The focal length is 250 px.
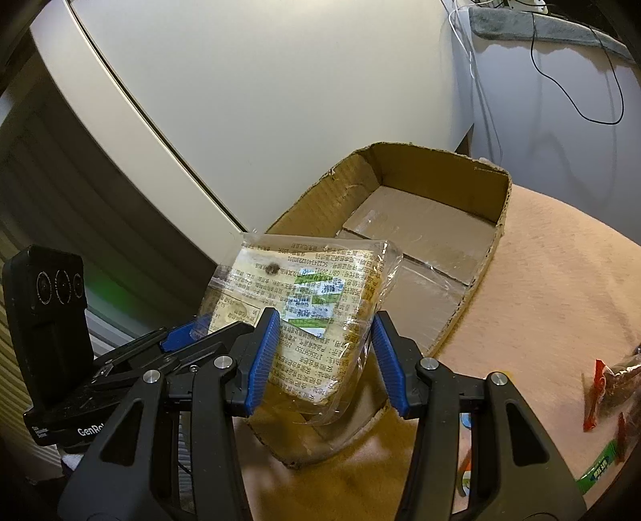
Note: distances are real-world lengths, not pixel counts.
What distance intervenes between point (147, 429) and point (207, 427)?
19mm

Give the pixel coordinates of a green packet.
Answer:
[597,469]

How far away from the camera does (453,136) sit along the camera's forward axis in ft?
1.471

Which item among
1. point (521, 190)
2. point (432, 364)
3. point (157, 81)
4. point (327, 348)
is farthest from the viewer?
point (521, 190)

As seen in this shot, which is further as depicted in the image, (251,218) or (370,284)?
(251,218)

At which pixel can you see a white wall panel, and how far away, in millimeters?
(281, 100), 199 millimeters

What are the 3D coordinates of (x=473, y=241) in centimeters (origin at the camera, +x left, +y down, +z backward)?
(-13.7, -1.1, -19.2)

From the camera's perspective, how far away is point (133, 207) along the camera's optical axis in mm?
240

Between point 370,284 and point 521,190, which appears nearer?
point 370,284

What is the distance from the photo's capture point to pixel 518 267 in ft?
0.526

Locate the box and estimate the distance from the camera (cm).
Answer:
[441,176], 21.2 cm

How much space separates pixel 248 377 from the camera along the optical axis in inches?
2.76

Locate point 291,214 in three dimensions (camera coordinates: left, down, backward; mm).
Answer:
(28, -37, -235)

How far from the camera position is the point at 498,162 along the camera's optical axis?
0.540 meters

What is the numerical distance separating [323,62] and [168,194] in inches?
8.02

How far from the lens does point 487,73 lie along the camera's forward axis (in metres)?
0.362

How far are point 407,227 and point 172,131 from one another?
0.229m

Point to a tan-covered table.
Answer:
(553,289)

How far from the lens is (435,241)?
0.211m

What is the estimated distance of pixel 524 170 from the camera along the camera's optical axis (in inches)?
18.97

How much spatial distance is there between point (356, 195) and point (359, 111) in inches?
4.28
